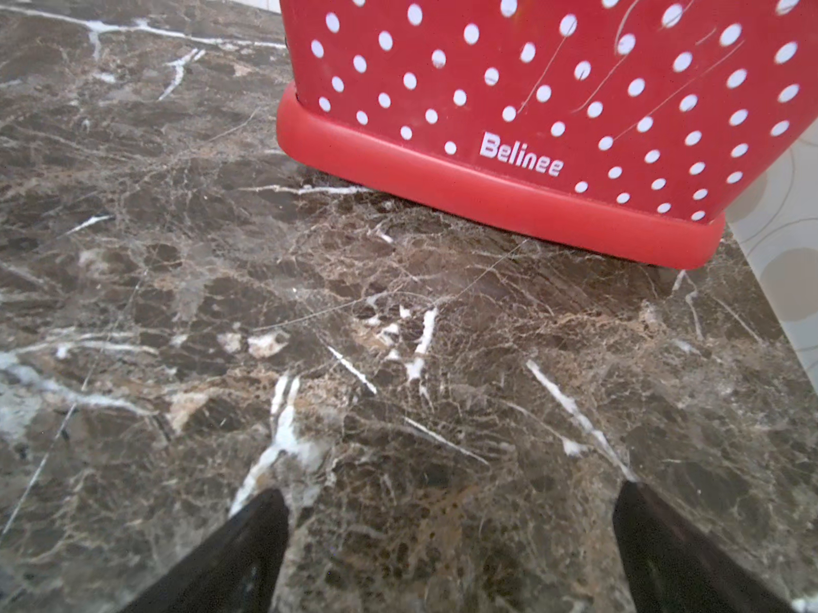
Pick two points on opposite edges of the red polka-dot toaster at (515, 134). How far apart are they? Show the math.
Real size ≈ 25.9 cm
Endpoints: (277, 134), (800, 134)
Apparent size = 800 - 277 = 523 px
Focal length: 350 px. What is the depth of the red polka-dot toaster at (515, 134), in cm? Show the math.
Depth = focal length × real size / apparent size = 350 × 25.9 / 523 = 17.3 cm
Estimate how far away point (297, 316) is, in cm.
16.5
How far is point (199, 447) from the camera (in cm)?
13.0
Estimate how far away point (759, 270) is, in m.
0.315
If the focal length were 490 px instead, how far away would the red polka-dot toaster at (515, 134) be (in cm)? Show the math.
Depth = focal length × real size / apparent size = 490 × 25.9 / 523 = 24.3 cm
